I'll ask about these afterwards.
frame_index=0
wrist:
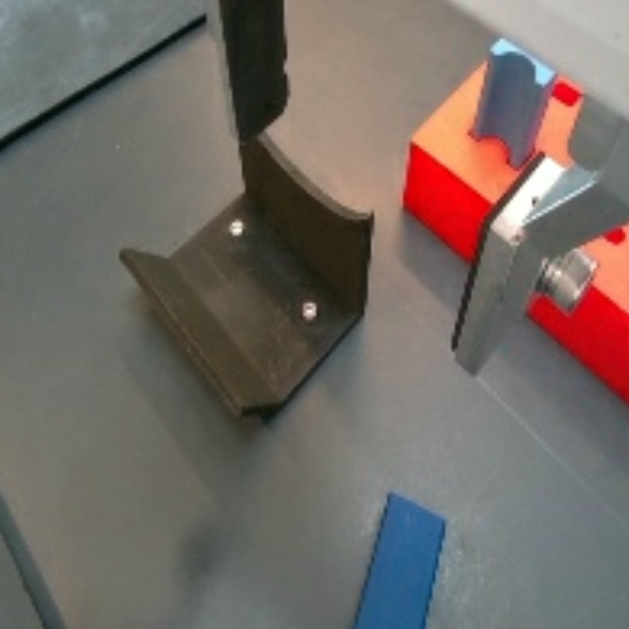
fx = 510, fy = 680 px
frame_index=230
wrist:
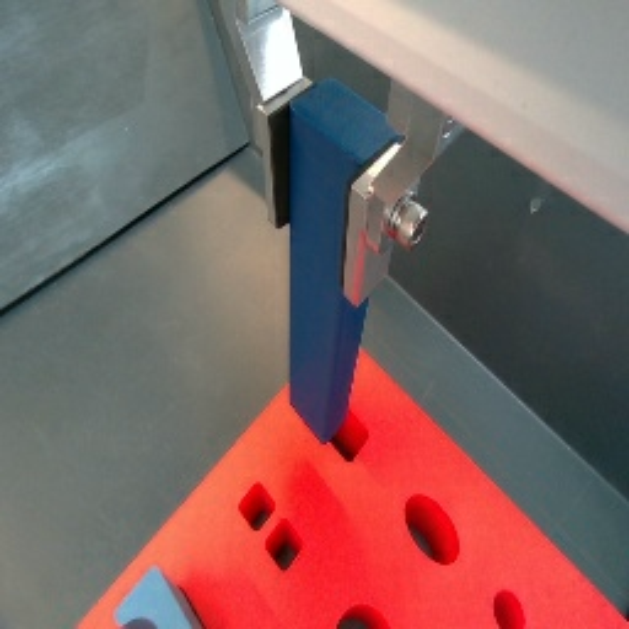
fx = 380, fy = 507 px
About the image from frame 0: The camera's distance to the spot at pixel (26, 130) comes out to 42.6 cm.
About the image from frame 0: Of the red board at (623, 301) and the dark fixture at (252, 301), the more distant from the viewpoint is the dark fixture.
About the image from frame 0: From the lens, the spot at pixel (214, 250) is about 36.0 cm away.
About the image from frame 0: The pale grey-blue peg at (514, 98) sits 32.0 cm from the camera.
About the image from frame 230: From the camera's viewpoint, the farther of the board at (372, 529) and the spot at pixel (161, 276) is the spot at pixel (161, 276).
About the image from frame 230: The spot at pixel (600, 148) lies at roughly 5.8 cm from the camera.
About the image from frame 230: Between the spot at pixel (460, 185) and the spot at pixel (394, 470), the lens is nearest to the spot at pixel (394, 470).
